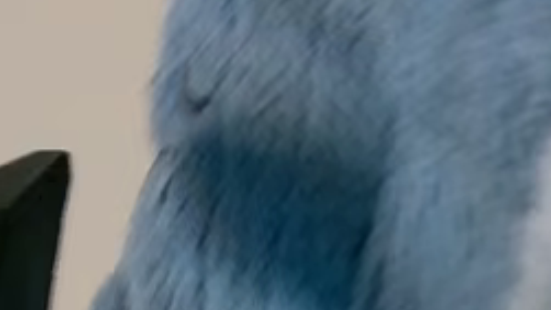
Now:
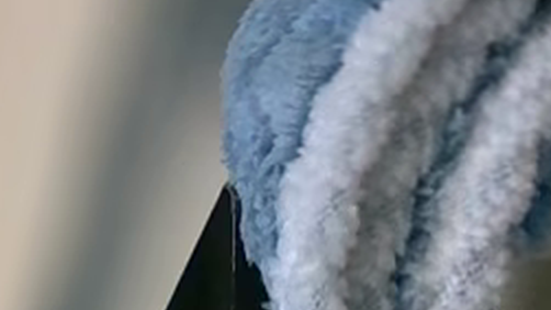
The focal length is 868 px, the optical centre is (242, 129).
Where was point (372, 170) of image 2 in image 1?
moved
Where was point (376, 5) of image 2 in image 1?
moved
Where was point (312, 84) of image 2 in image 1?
moved
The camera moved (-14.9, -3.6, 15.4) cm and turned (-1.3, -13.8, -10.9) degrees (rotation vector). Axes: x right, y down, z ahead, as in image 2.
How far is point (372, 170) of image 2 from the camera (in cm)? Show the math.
Match in image 1: it moved, so can't triangulate
Depth by eye ≈ 7.5 cm
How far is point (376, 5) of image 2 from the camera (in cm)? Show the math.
Match in image 1: it moved, so can't triangulate
Depth by eye ≈ 7.5 cm
